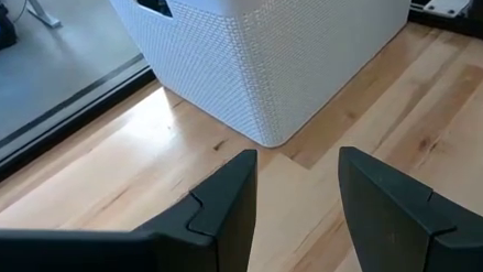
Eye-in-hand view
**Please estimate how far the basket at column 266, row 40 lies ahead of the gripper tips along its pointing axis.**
24.3 cm

